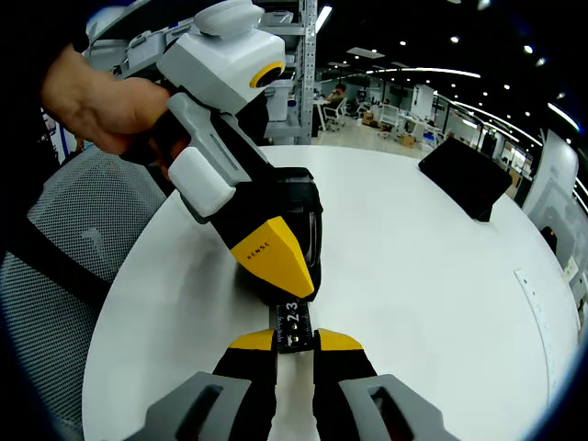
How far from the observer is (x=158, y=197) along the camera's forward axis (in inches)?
10.74

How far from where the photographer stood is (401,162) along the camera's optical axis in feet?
1.459

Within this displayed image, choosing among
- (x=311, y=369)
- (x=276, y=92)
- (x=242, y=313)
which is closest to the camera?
(x=311, y=369)

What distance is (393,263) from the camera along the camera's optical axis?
18.8 centimetres

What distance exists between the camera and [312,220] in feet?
0.408

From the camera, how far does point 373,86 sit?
401.6 cm

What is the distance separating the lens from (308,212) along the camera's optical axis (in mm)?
122

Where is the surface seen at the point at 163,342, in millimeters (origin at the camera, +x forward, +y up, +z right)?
(114, -89, -110)

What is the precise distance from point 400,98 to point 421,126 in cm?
181.3

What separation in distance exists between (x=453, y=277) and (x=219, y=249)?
0.889ft

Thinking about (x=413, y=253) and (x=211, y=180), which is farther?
(x=413, y=253)

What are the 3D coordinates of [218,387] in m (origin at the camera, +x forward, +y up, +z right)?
(0.048, -0.053, -0.027)

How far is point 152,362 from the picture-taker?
9.8 cm

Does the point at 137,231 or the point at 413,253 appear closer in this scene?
the point at 413,253

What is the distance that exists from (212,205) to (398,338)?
164 millimetres

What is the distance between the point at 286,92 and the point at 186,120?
3.381 feet

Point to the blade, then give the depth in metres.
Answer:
(293, 320), 0.116 metres

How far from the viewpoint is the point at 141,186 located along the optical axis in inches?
9.45
